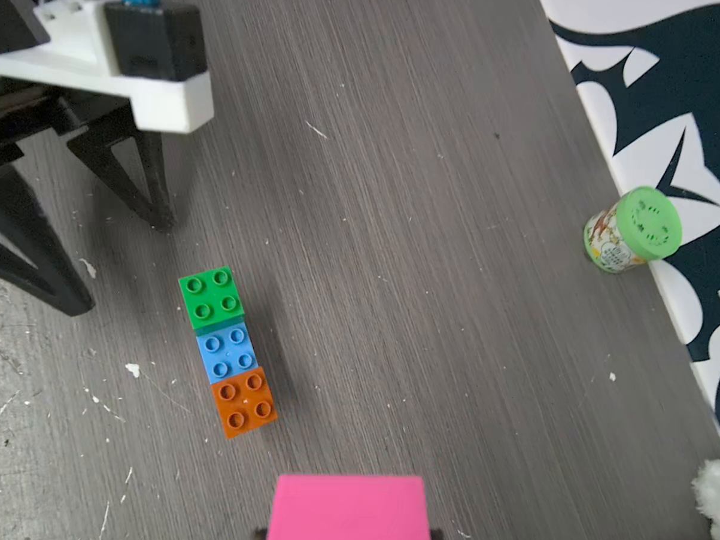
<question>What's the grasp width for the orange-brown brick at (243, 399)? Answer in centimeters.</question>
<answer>3.0 cm.</answer>
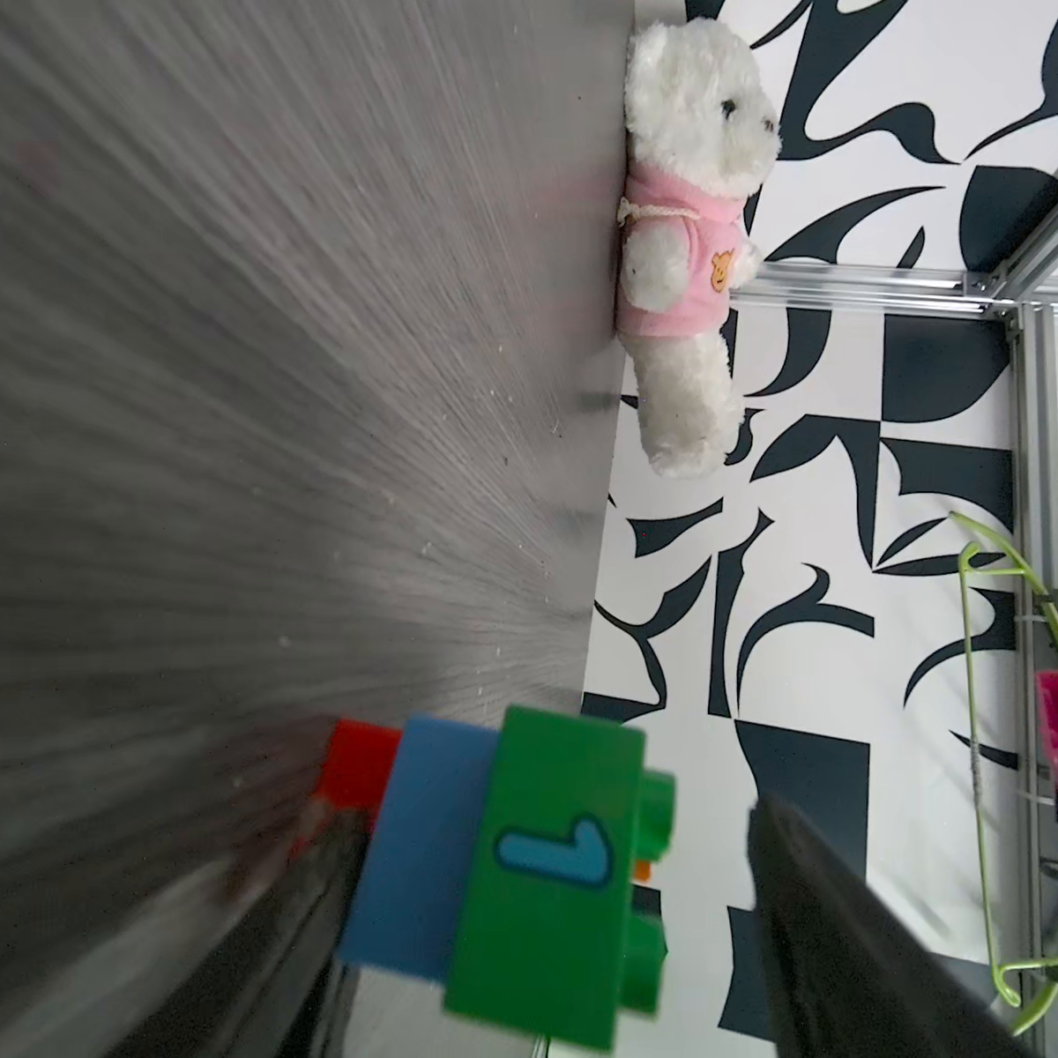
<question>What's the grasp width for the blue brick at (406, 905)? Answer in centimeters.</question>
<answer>1.4 cm.</answer>
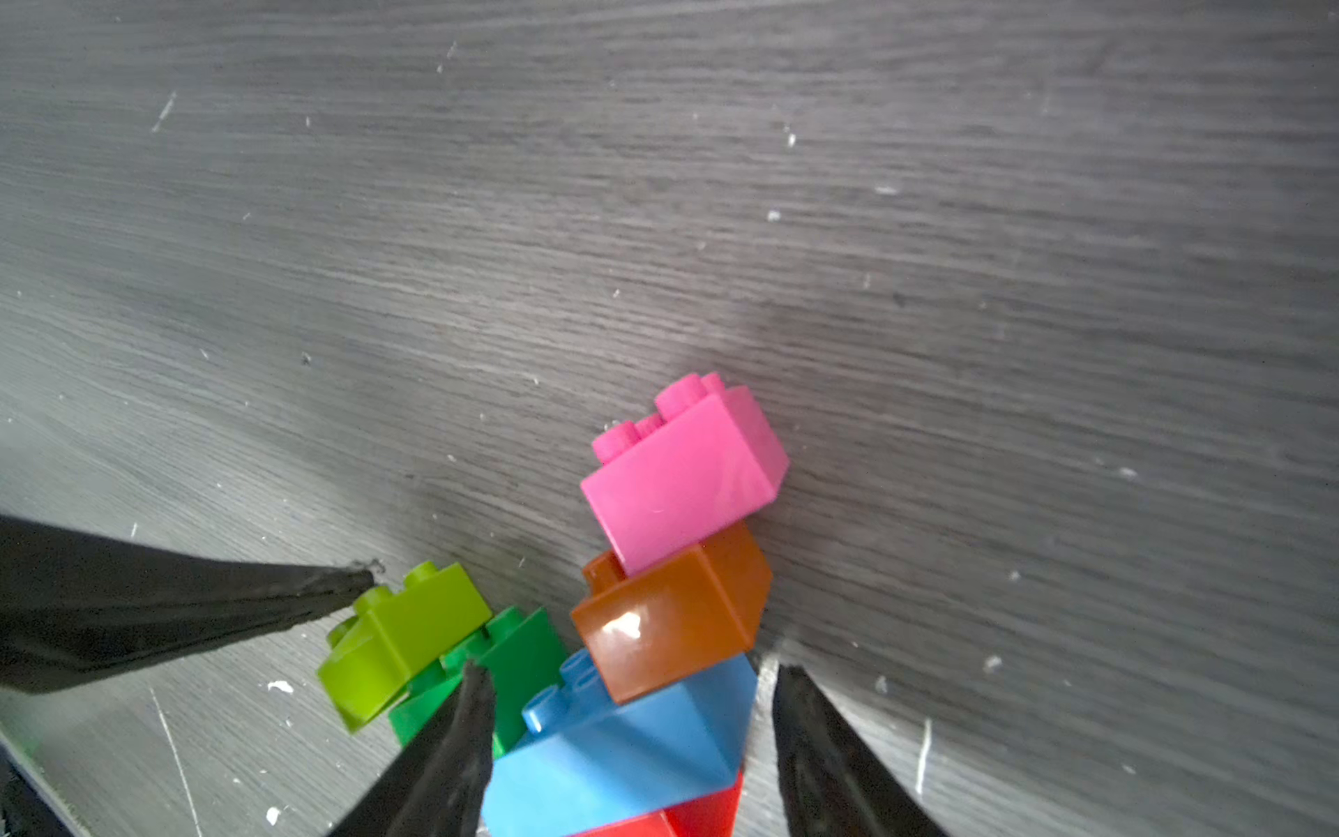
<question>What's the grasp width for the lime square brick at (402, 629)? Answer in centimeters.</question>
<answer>2.4 cm.</answer>
